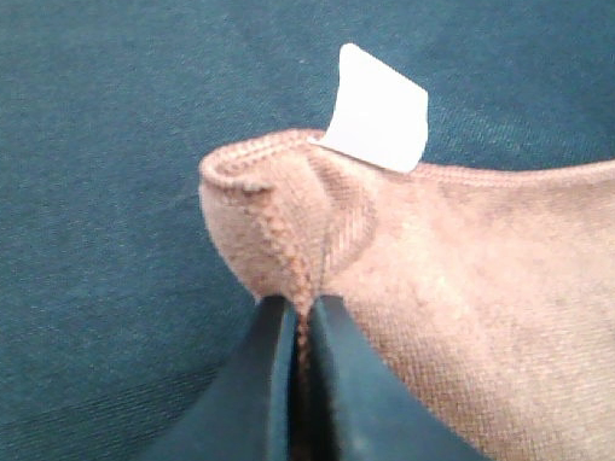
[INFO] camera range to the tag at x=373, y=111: 27.7cm
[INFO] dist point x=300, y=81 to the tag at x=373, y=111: 4.4cm
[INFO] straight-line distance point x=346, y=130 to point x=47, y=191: 13.1cm
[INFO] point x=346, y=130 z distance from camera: 26.5cm
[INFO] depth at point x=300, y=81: 29.6cm
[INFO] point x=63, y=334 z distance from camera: 21.4cm
